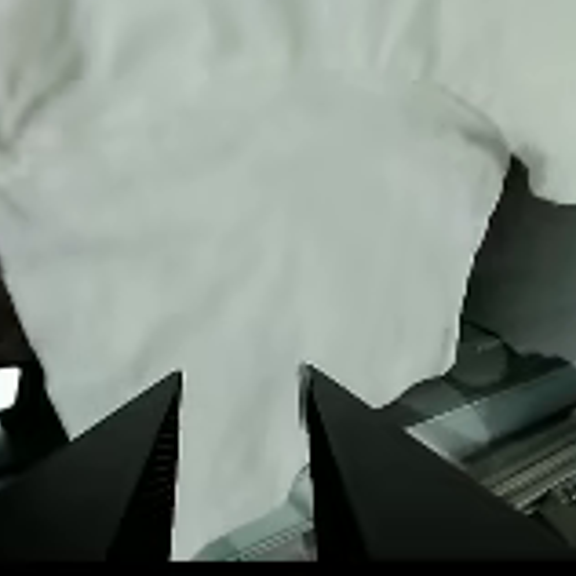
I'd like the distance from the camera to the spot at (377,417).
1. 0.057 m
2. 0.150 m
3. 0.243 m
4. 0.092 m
2. 0.150 m
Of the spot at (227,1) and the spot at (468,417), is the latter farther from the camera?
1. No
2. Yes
2. Yes
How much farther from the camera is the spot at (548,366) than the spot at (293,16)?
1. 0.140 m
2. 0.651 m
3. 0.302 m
3. 0.302 m
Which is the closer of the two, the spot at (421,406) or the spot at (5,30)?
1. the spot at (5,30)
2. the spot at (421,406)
1. the spot at (5,30)
